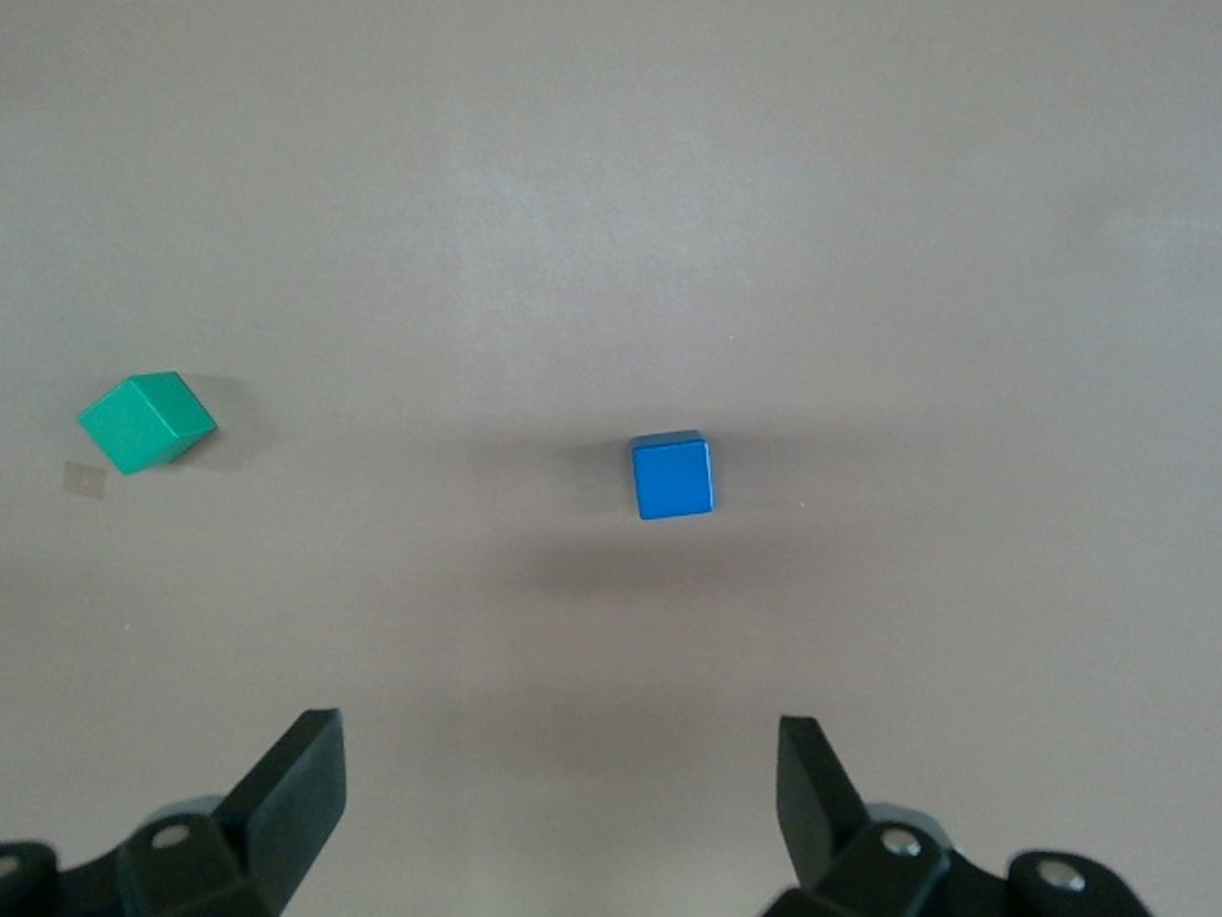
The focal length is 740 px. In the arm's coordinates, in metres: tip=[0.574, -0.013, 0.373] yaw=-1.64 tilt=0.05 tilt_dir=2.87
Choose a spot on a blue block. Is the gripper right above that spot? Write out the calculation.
Blue block: at (673, 463)
Going straight down, the gripper lands at: (600, 460)
Gap right in the picture ≈ 0.048 m
Gap up in the picture ≈ 0.006 m
Picture right, in the arm's axes = (cos(yaw), sin(yaw)) = (cos(-1.64), sin(-1.64)) = (-0.069, -0.998)
Picture up, in the arm's axes = (-sin(yaw), cos(yaw)) = (0.998, -0.069)
Move = gap right × picture right + gap up × picture up = 0.048 × (-0.069, -0.998) + 0.006 × (0.998, -0.069) = (0.003, -0.048) m
New position = tip + move = (0.574, -0.013) + (0.003, -0.048) = (0.577, -0.061) m
Distance to move = √(0.003² + (-0.048)²) = 0.048 m
Lined up (within 0.02 m)? 0.048 ≥ 0.02, so no
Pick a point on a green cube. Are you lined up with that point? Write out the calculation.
Green cube: at (149, 419)
Going straight down, the gripper lands at: (600, 460)
Gap right in the picture ≈ -0.293 m
Gap up in the picture ≈ 0.040 m
Picture right, in the arm's axes = (cos(yaw), sin(yaw)) = (cos(-1.64), sin(-1.64)) = (-0.069, -0.998)
Picture up, in the arm's axes = (-sin(yaw), cos(yaw)) = (0.998, -0.069)
Move = gap right × picture right + gap up × picture up = -0.293 × (-0.069, -0.998) + 0.040 × (0.998, -0.069) = (0.060, 0.290) m
New position = tip + move = (0.574, -0.013) + (0.060, 0.290) = (0.634, 0.277) m
Distance to move = √(0.060² + 0.290²) = 0.296 m
Lined up (within 0.02 m)? 0.296 ≥ 0.02, so no
